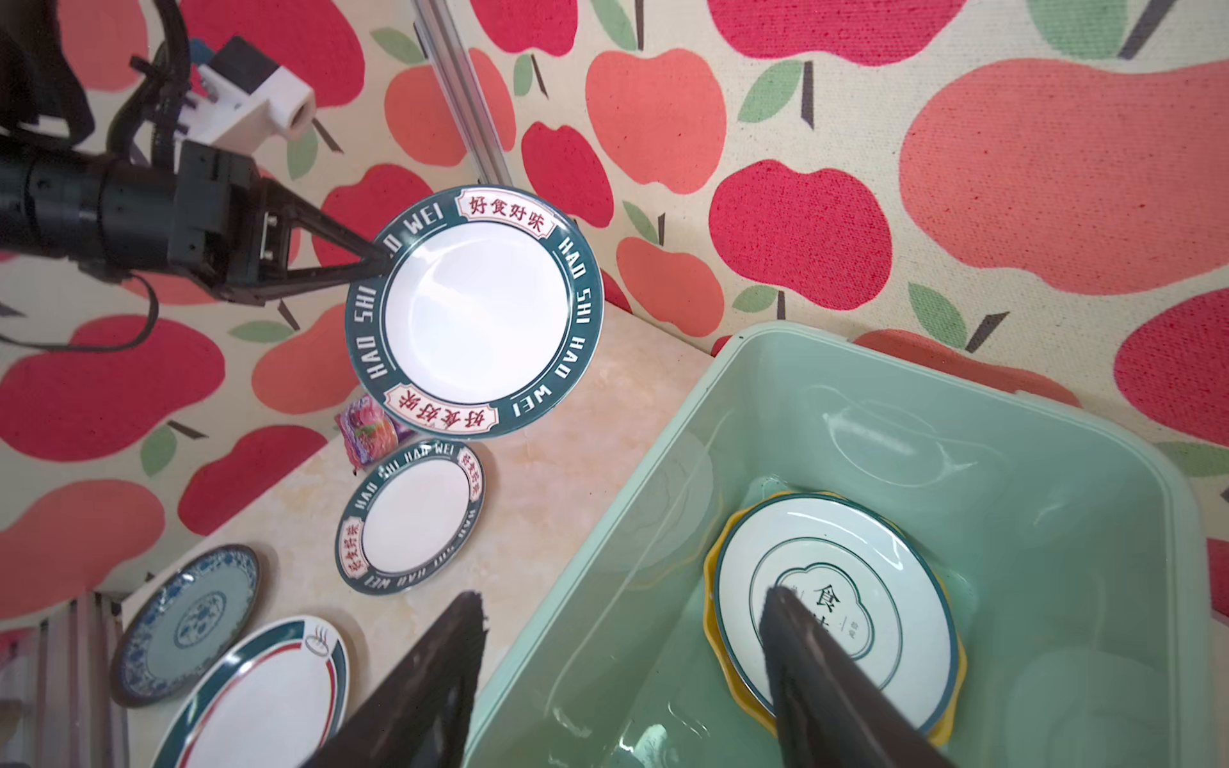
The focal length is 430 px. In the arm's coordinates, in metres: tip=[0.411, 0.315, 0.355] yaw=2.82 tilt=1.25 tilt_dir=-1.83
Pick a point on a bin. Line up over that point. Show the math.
Bin: at (1039, 505)
Spot straight below the gripper: (697, 761)
Gap right in the picture ≈ 0.243 m
Gap up in the picture ≈ 0.105 m
Picture right, in the arm's axes = (cos(yaw), sin(yaw)) = (cos(2.82), sin(2.82)) = (-0.949, 0.316)
Picture up, in the arm's axes = (-sin(yaw), cos(yaw)) = (-0.316, -0.949)
Move = gap right × picture right + gap up × picture up = 0.243 × (-0.949, 0.316) + 0.105 × (-0.316, -0.949) = (-0.264, -0.023) m
New position = tip + move = (0.411, 0.315) + (-0.264, -0.023) = (0.147, 0.292) m
Length of the move = √((-0.264)² + (-0.023)²) = 0.265 m
Lined up before the move (within 0.02 m)? 0.265 ≥ 0.02, so no
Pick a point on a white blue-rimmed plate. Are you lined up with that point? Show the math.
White blue-rimmed plate: at (808, 542)
Spot straight below the gripper: (697, 761)
Gap right in the picture ≈ 0.122 m
Gap up in the picture ≈ 0.140 m
Picture right, in the arm's axes = (cos(yaw), sin(yaw)) = (cos(2.82), sin(2.82)) = (-0.949, 0.316)
Picture up, in the arm's axes = (-sin(yaw), cos(yaw)) = (-0.316, -0.949)
Move = gap right × picture right + gap up × picture up = 0.122 × (-0.949, 0.316) + 0.140 × (-0.316, -0.949) = (-0.160, -0.094) m
New position = tip + move = (0.411, 0.315) + (-0.160, -0.094) = (0.251, 0.221) m
Length of the move = √((-0.160)² + (-0.094)²) = 0.186 m
Lined up (within 0.02 m)? 0.186 ≥ 0.02, so no
